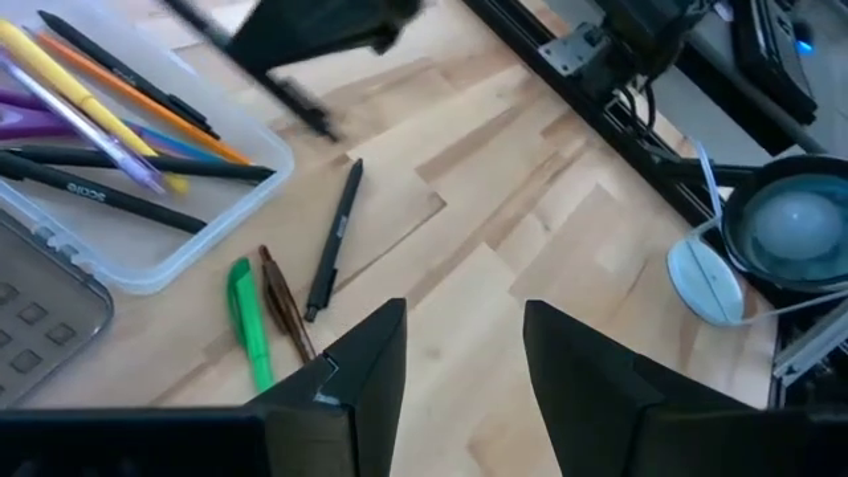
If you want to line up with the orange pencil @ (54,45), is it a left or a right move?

left

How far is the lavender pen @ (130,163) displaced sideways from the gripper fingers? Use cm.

left 18.1 cm

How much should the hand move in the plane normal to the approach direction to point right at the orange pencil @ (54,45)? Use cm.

left 25.8 cm; up 8.2 cm

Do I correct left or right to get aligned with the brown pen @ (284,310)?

left

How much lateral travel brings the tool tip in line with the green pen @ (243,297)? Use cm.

left 12.1 cm

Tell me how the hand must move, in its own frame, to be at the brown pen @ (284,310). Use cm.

left 10.0 cm; down 7.6 cm; forward 14.1 cm

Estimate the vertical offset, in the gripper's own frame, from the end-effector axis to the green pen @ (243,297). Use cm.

down 6.3 cm

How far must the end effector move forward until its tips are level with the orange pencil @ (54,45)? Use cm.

roughly 21.2 cm

